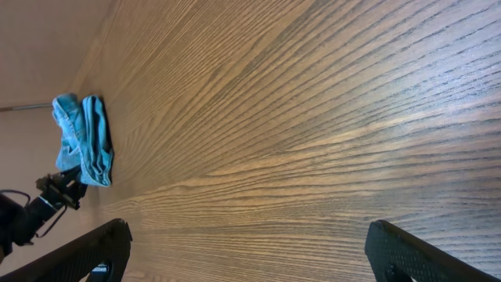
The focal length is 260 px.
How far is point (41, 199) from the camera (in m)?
0.570
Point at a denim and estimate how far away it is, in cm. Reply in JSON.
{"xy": [86, 151], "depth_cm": 59.7}
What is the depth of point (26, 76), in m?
0.647
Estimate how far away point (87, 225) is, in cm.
79.9
